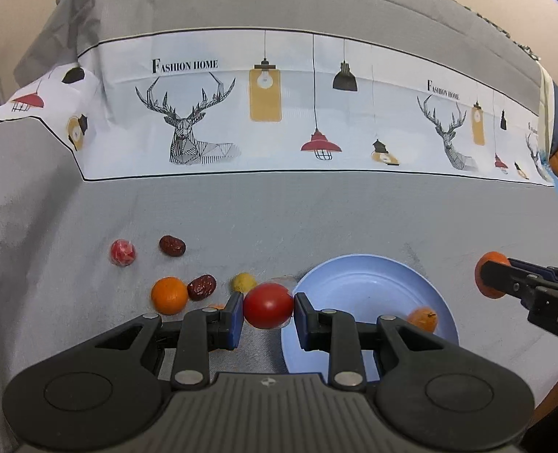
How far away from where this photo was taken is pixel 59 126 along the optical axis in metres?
0.288

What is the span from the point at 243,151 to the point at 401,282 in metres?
0.332

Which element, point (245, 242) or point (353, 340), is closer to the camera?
point (353, 340)

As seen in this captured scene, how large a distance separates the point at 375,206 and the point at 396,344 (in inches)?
14.27

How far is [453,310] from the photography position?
0.284m

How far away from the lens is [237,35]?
0.424m

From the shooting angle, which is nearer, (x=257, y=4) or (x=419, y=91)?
(x=257, y=4)

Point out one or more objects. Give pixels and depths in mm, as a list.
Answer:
- grey cloth (315, 215): 380 mm
- blue plate (370, 281): 302 mm

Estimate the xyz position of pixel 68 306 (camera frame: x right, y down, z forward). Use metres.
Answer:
(-0.237, 0.089, 0.228)

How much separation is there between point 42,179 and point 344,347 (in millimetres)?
369

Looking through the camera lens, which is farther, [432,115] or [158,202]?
[432,115]

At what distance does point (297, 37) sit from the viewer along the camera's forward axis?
448 mm

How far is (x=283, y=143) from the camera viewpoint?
488 mm

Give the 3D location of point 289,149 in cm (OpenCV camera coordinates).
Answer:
(2.0, -14.0, 48.4)

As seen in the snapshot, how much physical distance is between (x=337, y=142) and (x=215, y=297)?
0.383 m

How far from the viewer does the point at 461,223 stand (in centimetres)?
41.1

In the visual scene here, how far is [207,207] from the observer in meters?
0.368

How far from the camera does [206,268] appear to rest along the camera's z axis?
0.981 feet
